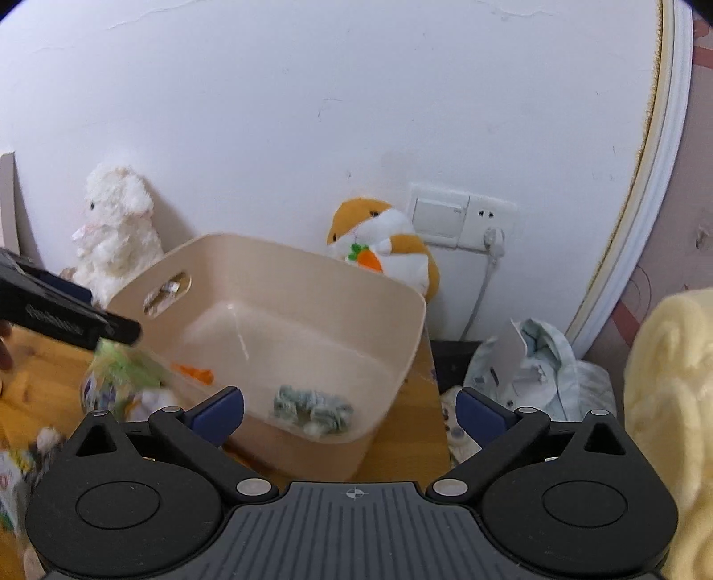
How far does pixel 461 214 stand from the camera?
0.457m

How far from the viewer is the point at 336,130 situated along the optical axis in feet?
1.289

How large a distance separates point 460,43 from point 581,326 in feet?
1.858

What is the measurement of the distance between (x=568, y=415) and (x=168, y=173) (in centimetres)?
68.1

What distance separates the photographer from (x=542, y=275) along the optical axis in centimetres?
52.8

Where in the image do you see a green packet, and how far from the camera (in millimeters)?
(123, 370), 260 millimeters

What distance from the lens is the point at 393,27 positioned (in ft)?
0.977

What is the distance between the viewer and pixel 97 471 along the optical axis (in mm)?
49

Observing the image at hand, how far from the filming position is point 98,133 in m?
0.357

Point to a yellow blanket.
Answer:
[669,402]

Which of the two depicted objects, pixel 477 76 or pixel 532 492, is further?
pixel 477 76

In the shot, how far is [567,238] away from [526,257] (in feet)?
0.293

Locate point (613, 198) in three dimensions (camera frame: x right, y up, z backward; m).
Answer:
(0.450, 0.198, -0.420)

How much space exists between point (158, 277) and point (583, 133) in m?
0.624

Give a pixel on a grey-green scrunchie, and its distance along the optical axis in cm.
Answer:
[312, 411], 30.8 cm

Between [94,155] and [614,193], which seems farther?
[614,193]

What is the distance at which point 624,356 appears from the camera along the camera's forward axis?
1.468 ft

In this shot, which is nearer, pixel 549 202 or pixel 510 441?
pixel 510 441

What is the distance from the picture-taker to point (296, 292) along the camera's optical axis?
15.95 inches

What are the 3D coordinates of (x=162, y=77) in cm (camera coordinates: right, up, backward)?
(-27.0, 33.1, -32.2)
